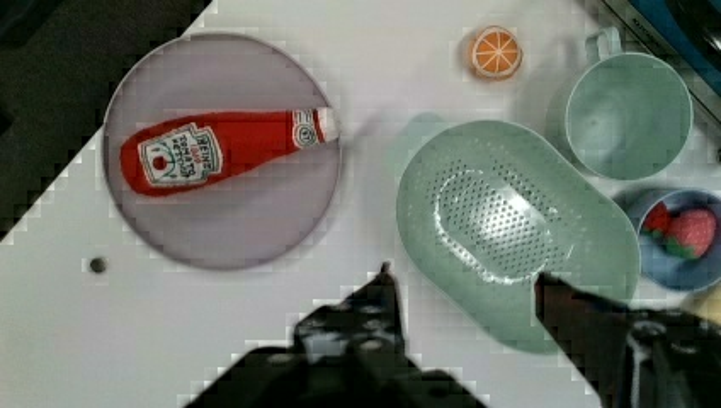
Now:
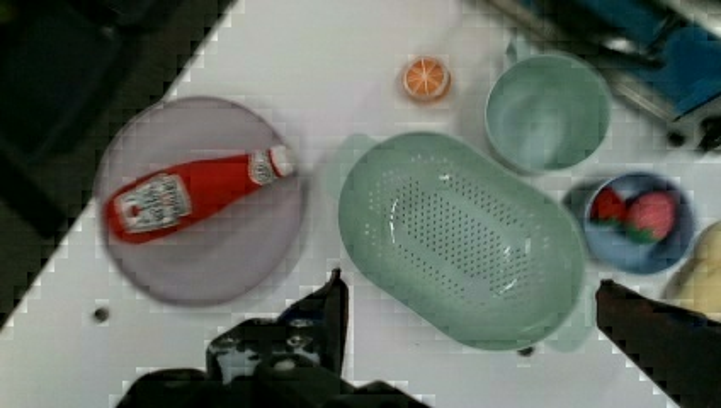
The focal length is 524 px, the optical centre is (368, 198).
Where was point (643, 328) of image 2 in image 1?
on the gripper
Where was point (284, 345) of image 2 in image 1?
on the gripper
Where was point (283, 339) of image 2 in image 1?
on the gripper
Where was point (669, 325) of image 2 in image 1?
on the gripper
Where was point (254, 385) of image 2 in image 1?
on the gripper
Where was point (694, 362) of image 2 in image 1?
on the gripper
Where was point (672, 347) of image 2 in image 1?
on the gripper
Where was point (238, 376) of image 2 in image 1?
on the gripper
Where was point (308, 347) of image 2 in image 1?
on the gripper
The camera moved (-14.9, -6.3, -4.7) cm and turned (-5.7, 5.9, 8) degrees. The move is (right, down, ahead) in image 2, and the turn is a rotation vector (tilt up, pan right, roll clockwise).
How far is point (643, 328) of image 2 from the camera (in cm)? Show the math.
Same point in image 1: it moves with the camera, so can't triangulate
Depth by eye ~ 14.7 cm
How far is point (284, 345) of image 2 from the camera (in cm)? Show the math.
Same point in image 1: it moves with the camera, so can't triangulate
Depth by eye ~ 11.0 cm
